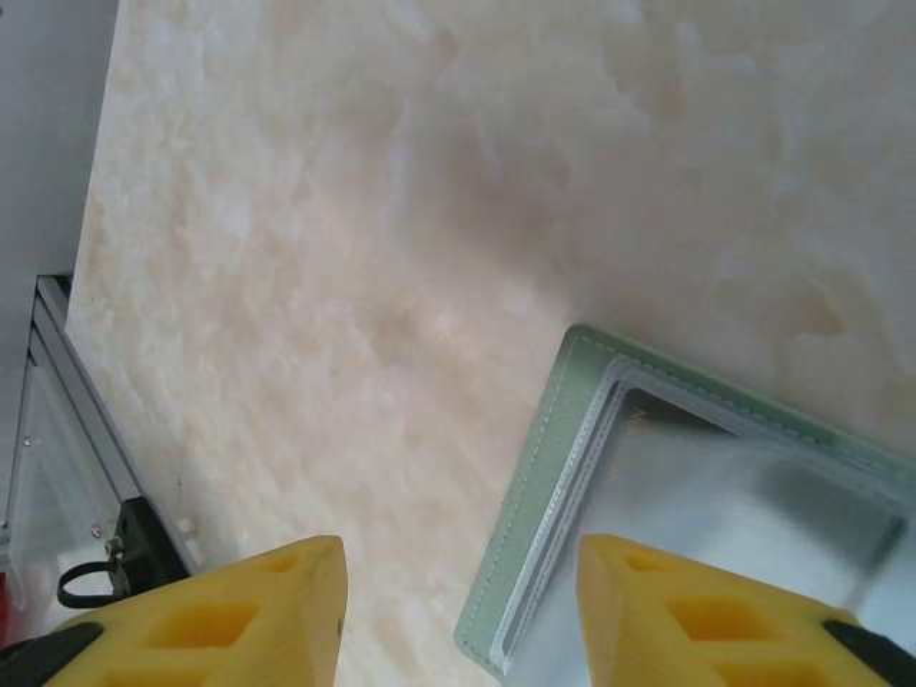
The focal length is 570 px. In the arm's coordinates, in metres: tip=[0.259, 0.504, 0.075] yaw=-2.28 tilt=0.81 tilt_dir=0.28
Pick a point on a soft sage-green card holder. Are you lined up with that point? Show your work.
Soft sage-green card holder: pixel (616, 387)
Where the gripper would land, going straight down: (618, 485)
Offset right in the picture ≈ 0.000 m
Offset up in the picture ≈ 0.023 m
Picture right, in the arm's axes = (cos(yaw), sin(yaw)) = (cos(-2.28), sin(-2.28)) = (-0.651, -0.759)
Picture up, in the arm's axes = (-sin(yaw), cos(yaw)) = (0.759, -0.651)
Move = offset right × picture right + offset up × picture up = 0.000 × (-0.651, -0.759) + 0.023 × (0.759, -0.651) = (0.017, -0.015) m
Target = tip + move = (0.259, 0.504) + (0.017, -0.015) = (0.276, 0.489) m
Distance to move = √(0.017² + (-0.015)²) = 0.023 m
Lined up (within 0.02 m)? 0.023 ≥ 0.02, so no
